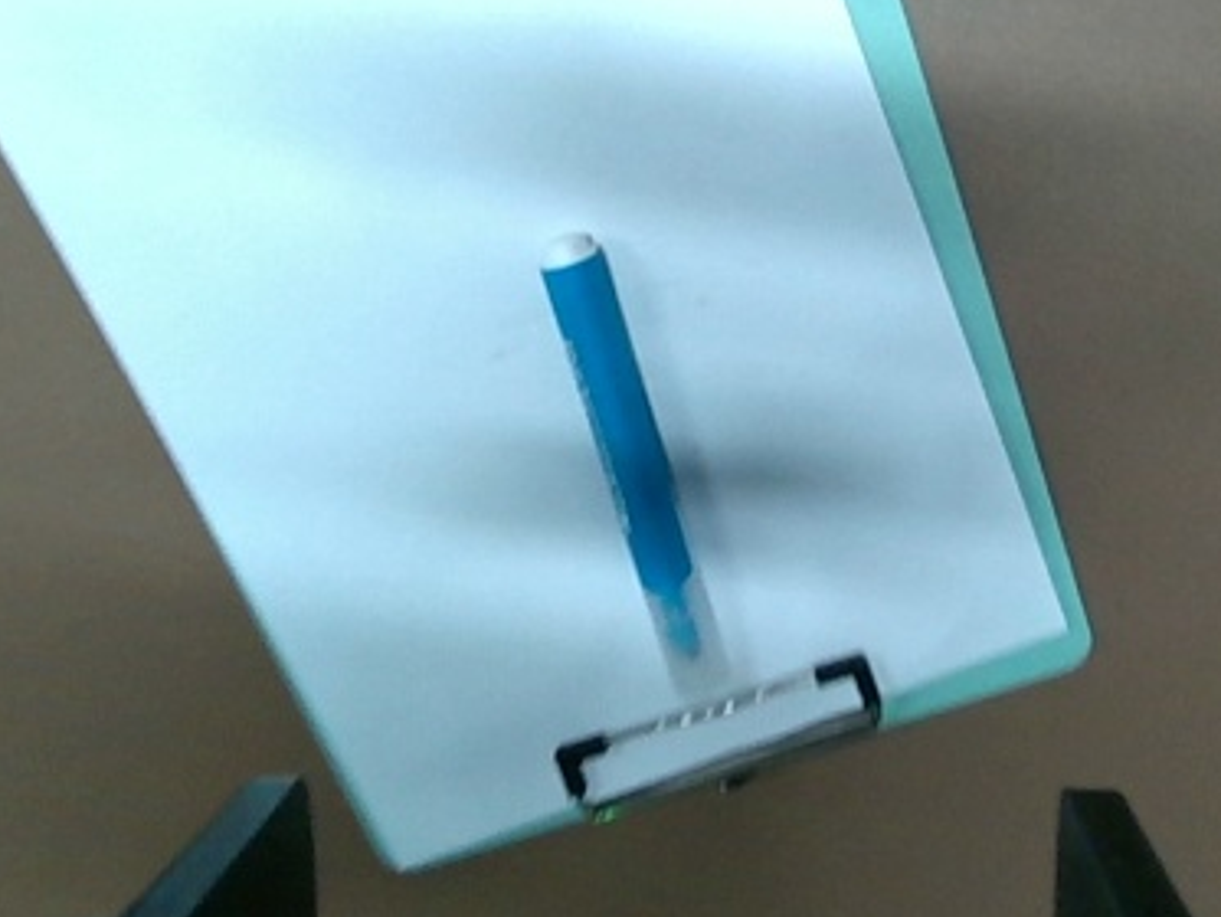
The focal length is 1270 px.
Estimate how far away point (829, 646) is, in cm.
36.3
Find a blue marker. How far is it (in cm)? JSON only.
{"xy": [581, 280], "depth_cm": 32.0}
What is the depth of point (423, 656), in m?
0.362
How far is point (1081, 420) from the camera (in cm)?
34.8
